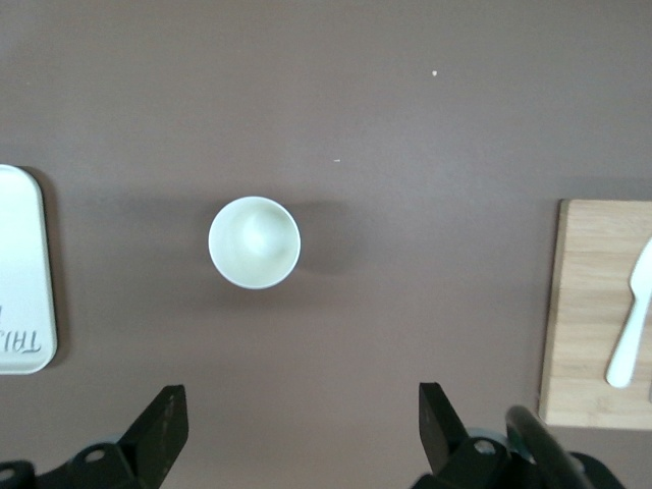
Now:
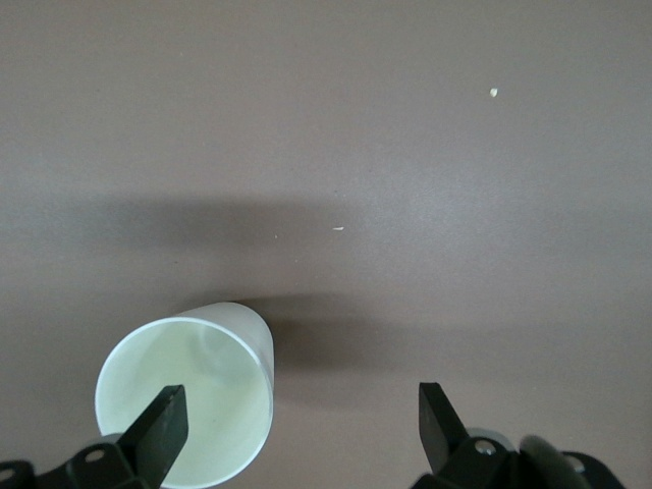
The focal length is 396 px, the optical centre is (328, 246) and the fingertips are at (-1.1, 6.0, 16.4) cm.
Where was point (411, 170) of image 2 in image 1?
[382, 123]
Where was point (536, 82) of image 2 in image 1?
[461, 66]
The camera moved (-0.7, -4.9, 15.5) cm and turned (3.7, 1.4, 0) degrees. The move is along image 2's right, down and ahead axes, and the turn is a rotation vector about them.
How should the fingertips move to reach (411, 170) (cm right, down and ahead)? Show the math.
Match in image 1: (382, 123)
Lens distortion: small
Without the rotation = (382, 123) rotated by (-3.7, -1.4, 0) degrees = (371, 151)
Shift in x = 371 - 411 = -40 px
Pixels from centre = 371 - 328 = 43 px
Depth = (focal length · move right - pixels from centre · move ahead) / shift = (396 · (-0.7) - 43 · 15.5) / (-40) = (-277.2 - 666.5) / (-40) = -943.7 / (-40) = 23.6 cm
Right of the camera = (x - centre x) · depth / focal length = (411 - 328) · 23.6 / 396 = 4.9 cm
Down from the camera = (y - centre y) · depth / focal length = (170 - 246) · 23.6 / 396 = -4.5 cm
Offset = (right, down, depth) - fingertips = (4.9, -4.5, 23.6) - (-1.1, 6.0, 16.4) = (6.0, -10.5, 7.2) cm
If I closed now, would that point be between the fingertips? no
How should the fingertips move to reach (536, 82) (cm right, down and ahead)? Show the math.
Match in image 1: (461, 66)
Lens distortion: small
Without the rotation = (461, 66) rotated by (-3.7, -1.4, 0) degrees = (447, 97)
Shift in x = 447 - 536 = -89 px
Pixels from centre = 447 - 328 = 119 px
Depth = (focal length · move right - pixels from centre · move ahead) / shift = (396 · (-0.7) - 119 · 15.5) / (-89) = (-277.2 - 1844.5) / (-89) = -2121.7 / (-89) = 23.8 cm
Right of the camera ≈ 12.7 cm
Down from the camera ≈ -10.0 cm
Offset = (right, down, depth) - fingertips = (12.7, -10.0, 23.8) - (-1.1, 6.0, 16.4) = (13.8, -16.0, 7.4) cm
If I closed now, would that point be between the fingertips? no
